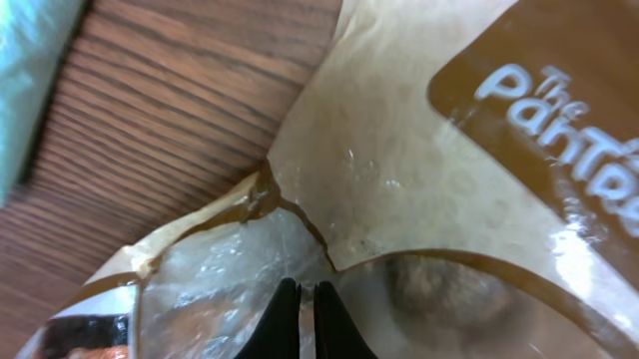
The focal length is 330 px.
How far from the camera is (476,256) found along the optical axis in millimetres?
116

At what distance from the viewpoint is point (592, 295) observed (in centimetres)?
11.6

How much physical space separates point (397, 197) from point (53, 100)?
0.136 m

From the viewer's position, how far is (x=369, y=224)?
0.116m

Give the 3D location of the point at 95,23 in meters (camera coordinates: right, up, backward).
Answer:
(-0.083, 0.058, -0.119)

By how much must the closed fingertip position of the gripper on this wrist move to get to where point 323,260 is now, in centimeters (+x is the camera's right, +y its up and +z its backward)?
(0.3, 0.5, -2.3)

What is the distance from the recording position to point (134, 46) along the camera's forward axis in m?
0.119

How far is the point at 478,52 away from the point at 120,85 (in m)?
0.130

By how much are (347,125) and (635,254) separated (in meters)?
0.111

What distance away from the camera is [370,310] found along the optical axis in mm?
122

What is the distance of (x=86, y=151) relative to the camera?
12.6 centimetres

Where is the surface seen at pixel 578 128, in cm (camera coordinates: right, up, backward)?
(8.9, 1.7, -10.9)

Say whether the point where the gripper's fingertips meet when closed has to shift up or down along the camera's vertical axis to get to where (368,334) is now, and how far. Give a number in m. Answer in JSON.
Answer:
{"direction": "down", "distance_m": 0.025}

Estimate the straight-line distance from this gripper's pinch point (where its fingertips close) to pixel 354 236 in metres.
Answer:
0.030

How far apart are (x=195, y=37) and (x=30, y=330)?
5.58 inches

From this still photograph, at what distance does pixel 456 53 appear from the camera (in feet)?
0.356

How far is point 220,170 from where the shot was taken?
12.2cm

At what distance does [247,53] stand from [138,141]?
0.054 meters

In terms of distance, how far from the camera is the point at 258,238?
0.378 ft

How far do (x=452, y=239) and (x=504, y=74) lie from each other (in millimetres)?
60

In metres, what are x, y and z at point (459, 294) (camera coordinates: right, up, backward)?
(0.053, -0.043, -0.118)

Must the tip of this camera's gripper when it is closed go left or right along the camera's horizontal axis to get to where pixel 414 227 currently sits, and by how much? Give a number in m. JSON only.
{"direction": "right", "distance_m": 0.035}
